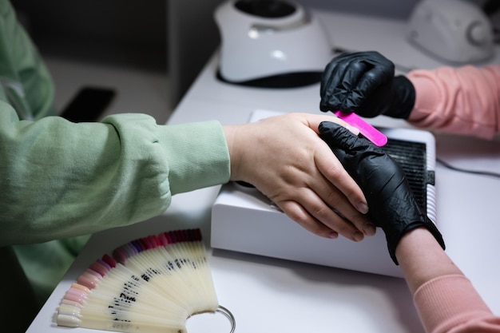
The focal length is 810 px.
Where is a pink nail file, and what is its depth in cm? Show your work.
Location: (363, 128)
Edge pixels: (332, 111), (386, 143)
Apparent span = sqrt((386 - 332)**2 + (143 - 111)**2) = 63 px
Real span ~ 7.1 cm
Distance from the camera = focal length * real span / apparent span = 810 * 7.1 / 63 = 91.3 cm
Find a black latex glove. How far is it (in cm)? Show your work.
Location: (379, 185)
Edge pixels: (328, 121), (443, 247)
Apparent span = sqrt((443 - 328)**2 + (247 - 121)**2) = 171 px
Real span ~ 18.1 cm
Distance from the camera = focal length * real span / apparent span = 810 * 18.1 / 171 = 85.7 cm
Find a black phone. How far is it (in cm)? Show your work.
Location: (89, 104)
Edge pixels: (63, 117), (114, 90)
Apparent span = sqrt((114 - 63)**2 + (117 - 90)**2) = 58 px
Real span ~ 10.6 cm
Distance from the camera = focal length * real span / apparent span = 810 * 10.6 / 58 = 148.0 cm
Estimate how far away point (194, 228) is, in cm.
94.6
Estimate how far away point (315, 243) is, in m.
0.90
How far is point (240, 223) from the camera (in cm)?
90.2
